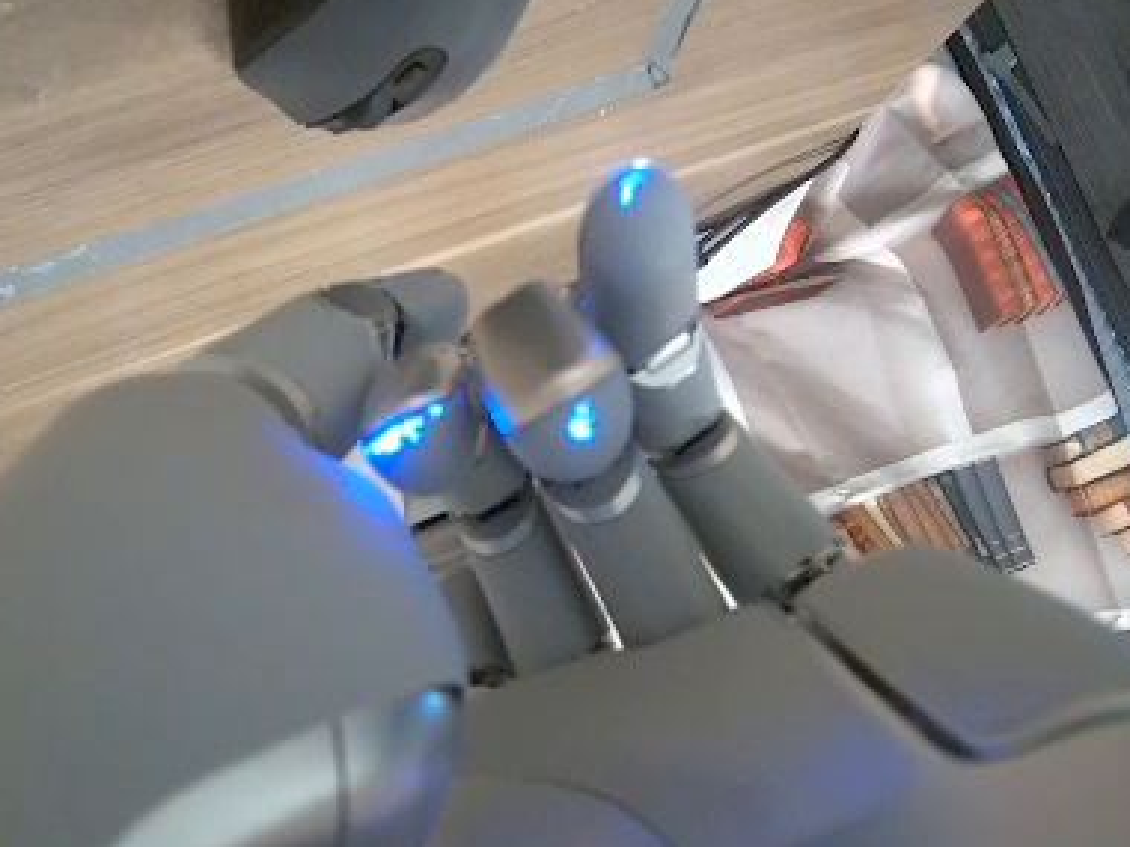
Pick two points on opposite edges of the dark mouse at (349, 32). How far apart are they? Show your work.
Real size ≈ 7.2 cm
Opposite edges: (230, 32), (509, 32)
Size in the image = 509 − 230 = 279 px
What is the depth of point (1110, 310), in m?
1.328
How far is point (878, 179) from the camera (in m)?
0.529
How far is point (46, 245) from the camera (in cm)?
23.3
